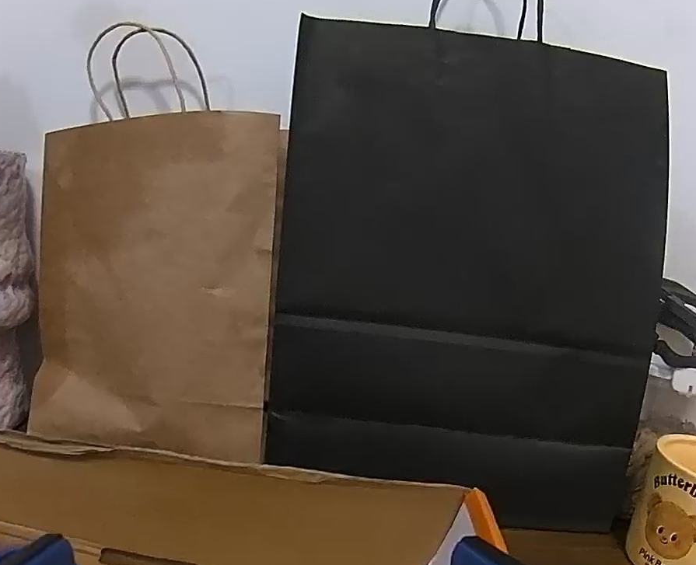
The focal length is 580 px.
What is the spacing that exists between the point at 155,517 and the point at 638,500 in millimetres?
317

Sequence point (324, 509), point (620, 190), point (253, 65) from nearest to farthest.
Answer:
point (324, 509), point (620, 190), point (253, 65)

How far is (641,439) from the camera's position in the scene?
0.37 m

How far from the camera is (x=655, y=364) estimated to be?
1.188 ft

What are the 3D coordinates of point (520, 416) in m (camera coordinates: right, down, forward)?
(0.116, 0.083, 0.363)

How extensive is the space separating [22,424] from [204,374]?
0.643 feet

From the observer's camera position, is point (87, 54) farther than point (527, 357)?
Yes

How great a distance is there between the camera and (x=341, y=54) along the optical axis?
1.174 feet

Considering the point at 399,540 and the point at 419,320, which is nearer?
the point at 399,540

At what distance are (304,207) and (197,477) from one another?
178mm

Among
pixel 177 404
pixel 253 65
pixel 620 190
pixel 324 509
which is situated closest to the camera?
pixel 324 509

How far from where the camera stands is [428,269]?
0.36 metres

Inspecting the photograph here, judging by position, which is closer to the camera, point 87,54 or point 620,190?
point 620,190

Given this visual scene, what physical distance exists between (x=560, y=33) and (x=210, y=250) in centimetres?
35.0

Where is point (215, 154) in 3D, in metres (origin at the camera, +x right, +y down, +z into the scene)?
(-0.094, -0.097, 0.413)

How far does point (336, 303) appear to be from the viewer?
36.5 centimetres

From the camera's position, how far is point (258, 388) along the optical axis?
0.41 m

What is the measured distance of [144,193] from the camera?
0.42 metres

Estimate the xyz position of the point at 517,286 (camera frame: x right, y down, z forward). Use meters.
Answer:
(0.108, -0.001, 0.358)

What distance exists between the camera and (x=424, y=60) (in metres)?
0.36

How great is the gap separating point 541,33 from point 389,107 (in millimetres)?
196

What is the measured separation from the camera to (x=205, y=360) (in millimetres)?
407

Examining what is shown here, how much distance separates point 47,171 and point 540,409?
16.93 inches
